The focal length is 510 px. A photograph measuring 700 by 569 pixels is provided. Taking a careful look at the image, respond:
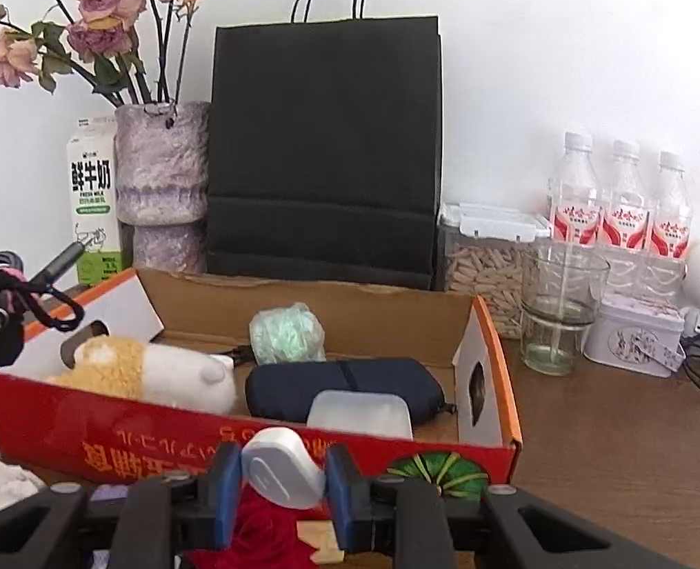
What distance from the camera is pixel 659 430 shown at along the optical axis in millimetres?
366

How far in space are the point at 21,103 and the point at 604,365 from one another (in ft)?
3.08

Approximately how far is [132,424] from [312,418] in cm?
10.8

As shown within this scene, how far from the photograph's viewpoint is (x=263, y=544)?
0.20 meters

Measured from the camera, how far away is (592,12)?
1.673 ft

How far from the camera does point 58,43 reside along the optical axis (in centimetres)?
52.8

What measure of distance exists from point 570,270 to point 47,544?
450mm

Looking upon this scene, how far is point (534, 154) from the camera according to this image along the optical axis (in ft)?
1.90

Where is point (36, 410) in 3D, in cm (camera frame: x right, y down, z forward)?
(-18.7, 7.3, 25.9)

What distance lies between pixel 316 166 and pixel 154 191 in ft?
0.64

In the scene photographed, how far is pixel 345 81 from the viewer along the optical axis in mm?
500

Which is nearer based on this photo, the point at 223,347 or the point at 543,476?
the point at 543,476

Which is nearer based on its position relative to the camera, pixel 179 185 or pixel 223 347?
pixel 223 347

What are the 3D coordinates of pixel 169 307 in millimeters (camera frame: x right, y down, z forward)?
(-177, 22, 483)

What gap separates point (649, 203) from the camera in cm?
52.2

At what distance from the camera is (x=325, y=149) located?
52.4 cm

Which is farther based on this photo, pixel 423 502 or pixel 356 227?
pixel 356 227

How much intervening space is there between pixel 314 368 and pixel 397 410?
8.9 cm

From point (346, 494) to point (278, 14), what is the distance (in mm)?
637

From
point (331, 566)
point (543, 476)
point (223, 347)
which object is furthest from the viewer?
point (223, 347)

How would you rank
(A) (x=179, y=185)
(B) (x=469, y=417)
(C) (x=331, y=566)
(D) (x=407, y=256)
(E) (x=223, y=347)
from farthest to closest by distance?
(A) (x=179, y=185), (D) (x=407, y=256), (E) (x=223, y=347), (B) (x=469, y=417), (C) (x=331, y=566)

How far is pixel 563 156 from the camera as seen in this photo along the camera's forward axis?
0.54 metres

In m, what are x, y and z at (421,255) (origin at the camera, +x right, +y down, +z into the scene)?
(0.073, -0.030, 0.523)
